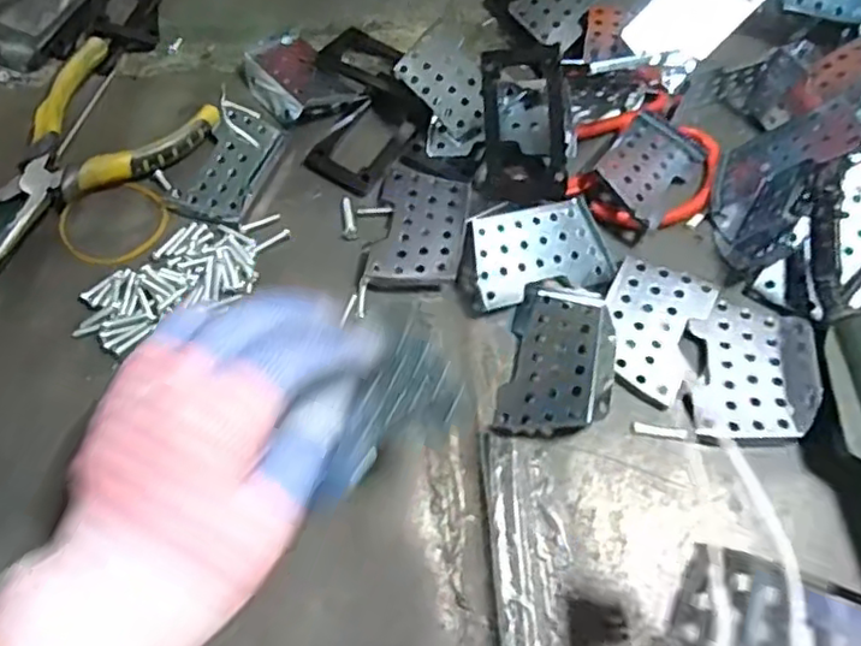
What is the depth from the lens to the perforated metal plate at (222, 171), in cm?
39.5
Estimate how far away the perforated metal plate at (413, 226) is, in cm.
37.3
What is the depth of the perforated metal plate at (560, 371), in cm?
33.0
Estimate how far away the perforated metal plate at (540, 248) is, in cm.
36.2
